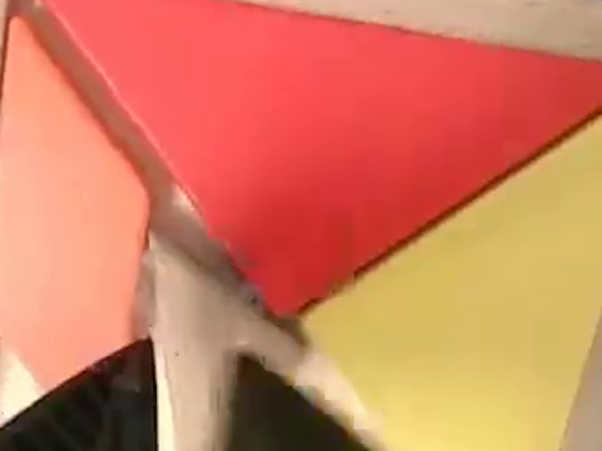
Relative to the camera, the spot at pixel <342, 440> sits at a depth of 0.107 m.
The Euclidean distance from the spot at pixel <296, 10> to the spot at pixel <380, 209> measures 0.035 m.
The spot at pixel <380, 209> is at a depth of 0.140 m.
The image puts the spot at pixel <296, 10> at a depth of 0.131 m.
The segment joining the spot at pixel <365, 232> and the spot at pixel <342, 440> has a length of 0.043 m.
